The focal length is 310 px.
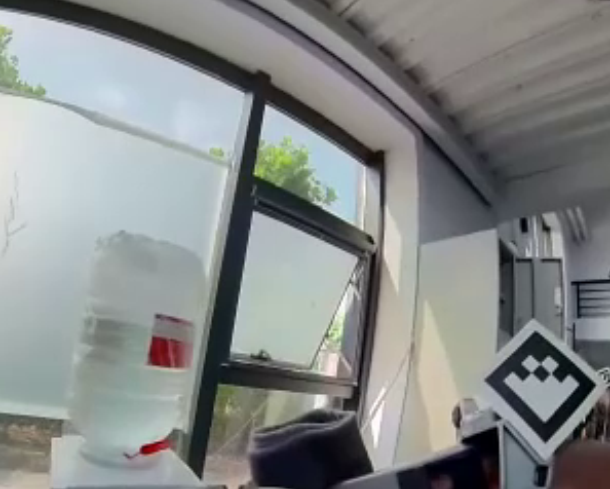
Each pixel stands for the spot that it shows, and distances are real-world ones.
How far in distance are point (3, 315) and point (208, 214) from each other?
927 mm

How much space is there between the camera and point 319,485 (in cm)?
16.9

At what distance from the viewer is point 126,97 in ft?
4.138

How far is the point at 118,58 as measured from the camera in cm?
128.2

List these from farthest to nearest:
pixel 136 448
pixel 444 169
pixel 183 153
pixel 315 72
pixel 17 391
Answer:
pixel 444 169 → pixel 315 72 → pixel 183 153 → pixel 17 391 → pixel 136 448

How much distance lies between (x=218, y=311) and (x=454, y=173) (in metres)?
2.002

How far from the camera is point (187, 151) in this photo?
4.524 feet

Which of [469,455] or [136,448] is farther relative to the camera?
[136,448]

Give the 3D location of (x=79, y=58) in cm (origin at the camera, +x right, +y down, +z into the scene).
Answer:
(-94.9, -92.9, 116.4)

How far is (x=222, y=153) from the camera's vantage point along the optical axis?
1493 mm

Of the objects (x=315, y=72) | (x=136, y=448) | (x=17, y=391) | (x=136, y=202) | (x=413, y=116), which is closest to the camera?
(x=136, y=448)

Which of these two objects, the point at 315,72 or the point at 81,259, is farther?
the point at 315,72

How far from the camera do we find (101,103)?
1183 millimetres

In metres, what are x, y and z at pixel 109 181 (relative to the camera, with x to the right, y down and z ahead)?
(-0.759, -0.292, 1.121)

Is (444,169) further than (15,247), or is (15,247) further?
(444,169)

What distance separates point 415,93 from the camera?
76.86 inches

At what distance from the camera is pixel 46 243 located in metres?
0.906

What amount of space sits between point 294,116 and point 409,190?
0.783 meters

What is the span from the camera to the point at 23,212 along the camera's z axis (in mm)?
881

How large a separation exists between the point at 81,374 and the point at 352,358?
1.487 metres

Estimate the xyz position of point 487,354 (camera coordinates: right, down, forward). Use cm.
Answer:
(80.1, 42.1, 123.8)

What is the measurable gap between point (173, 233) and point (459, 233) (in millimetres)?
1823

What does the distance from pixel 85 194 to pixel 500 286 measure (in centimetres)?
176.9
